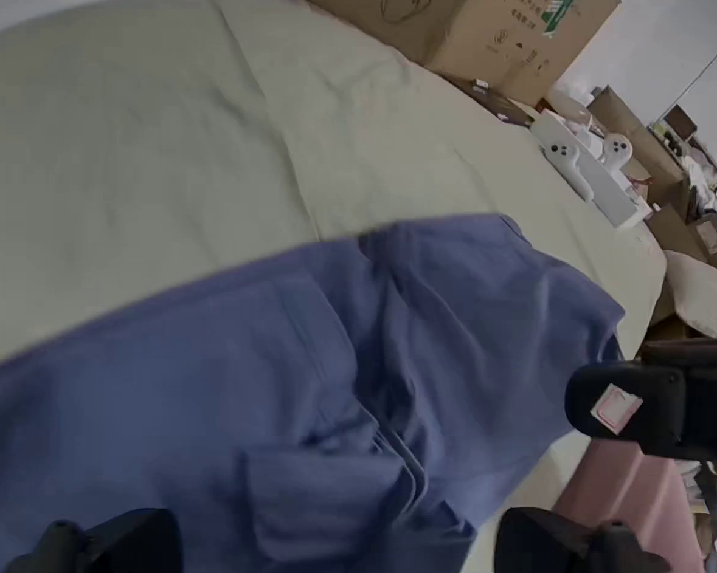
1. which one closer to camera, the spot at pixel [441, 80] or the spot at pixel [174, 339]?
spot at pixel [174, 339]
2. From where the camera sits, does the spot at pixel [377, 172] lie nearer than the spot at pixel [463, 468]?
No.
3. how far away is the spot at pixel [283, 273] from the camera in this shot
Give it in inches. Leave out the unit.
7.3
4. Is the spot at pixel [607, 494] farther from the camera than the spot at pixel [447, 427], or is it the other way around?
spot at pixel [607, 494]
